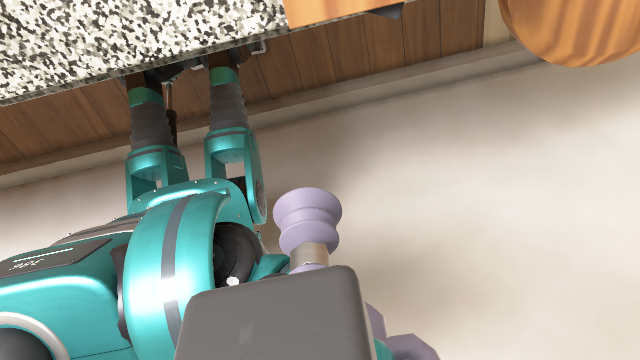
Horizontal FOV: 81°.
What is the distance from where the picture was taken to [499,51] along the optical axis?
4.325 ft

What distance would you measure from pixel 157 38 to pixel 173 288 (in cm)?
25.1

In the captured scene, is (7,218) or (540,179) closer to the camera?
(540,179)

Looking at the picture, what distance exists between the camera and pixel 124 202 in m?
1.241

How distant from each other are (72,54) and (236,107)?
1.442ft

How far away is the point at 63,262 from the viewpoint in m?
0.354

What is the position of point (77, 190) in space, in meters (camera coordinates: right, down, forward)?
(-0.883, 0.038, 1.365)

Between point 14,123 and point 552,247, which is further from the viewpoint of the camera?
point 14,123

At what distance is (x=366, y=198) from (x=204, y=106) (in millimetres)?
789

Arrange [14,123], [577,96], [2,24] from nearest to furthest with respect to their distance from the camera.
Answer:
[2,24], [577,96], [14,123]

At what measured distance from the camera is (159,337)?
29.4cm

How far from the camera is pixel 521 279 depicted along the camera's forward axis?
0.737 metres

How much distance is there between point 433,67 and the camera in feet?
4.389

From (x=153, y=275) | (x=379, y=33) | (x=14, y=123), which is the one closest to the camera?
(x=153, y=275)

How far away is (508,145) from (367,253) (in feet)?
1.695

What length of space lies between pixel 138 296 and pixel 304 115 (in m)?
1.143

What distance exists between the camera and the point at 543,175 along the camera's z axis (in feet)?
3.035

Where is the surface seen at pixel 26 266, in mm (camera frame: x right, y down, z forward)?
(-290, 85, 370)

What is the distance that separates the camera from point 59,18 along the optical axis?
1.191 ft

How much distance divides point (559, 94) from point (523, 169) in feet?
1.248

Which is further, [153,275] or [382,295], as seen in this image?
[382,295]

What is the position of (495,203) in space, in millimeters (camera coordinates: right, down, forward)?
(418, 56, 893)

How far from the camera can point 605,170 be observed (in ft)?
2.933
